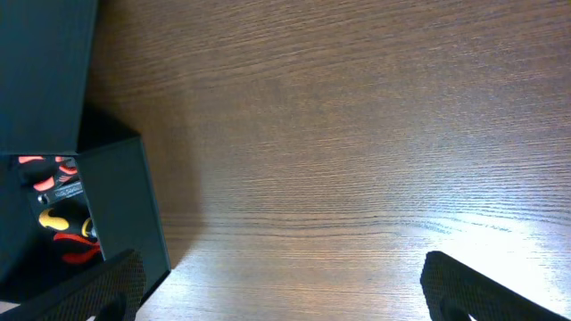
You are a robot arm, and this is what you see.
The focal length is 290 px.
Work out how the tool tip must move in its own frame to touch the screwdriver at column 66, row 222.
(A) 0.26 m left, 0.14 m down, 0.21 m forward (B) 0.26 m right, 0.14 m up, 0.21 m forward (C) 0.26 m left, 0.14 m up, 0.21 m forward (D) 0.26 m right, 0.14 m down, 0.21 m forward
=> A
